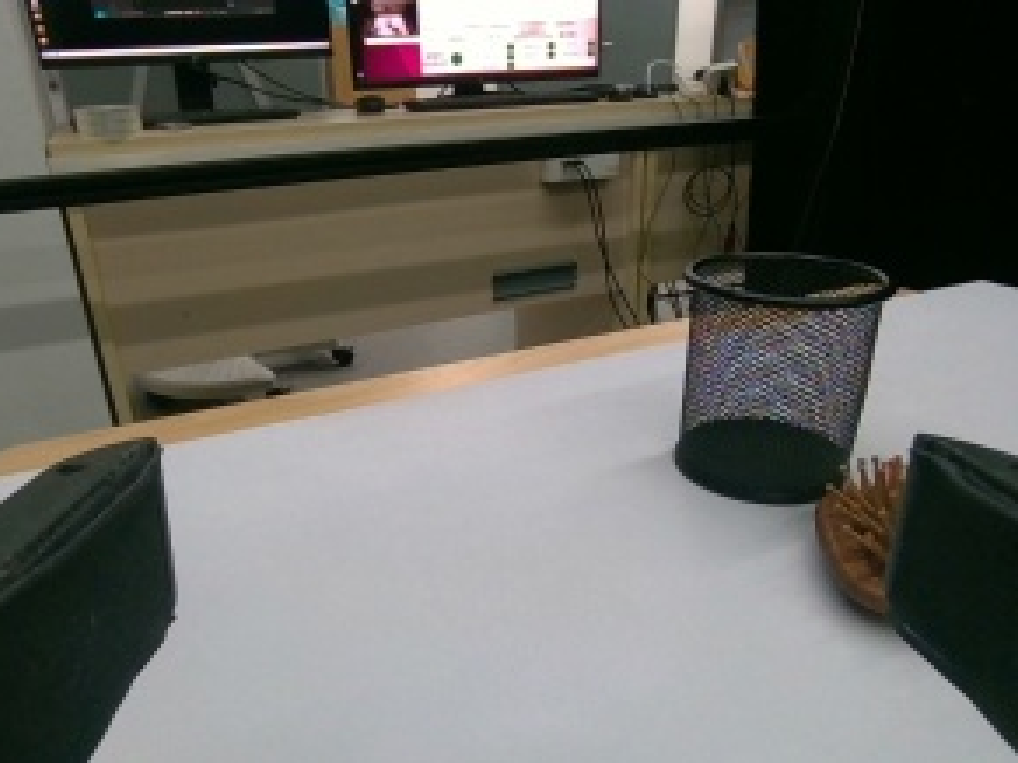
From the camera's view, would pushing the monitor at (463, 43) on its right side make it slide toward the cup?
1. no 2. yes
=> 1.
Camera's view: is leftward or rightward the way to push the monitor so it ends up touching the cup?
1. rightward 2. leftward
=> 1.
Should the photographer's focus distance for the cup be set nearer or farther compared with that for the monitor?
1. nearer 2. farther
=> 1.
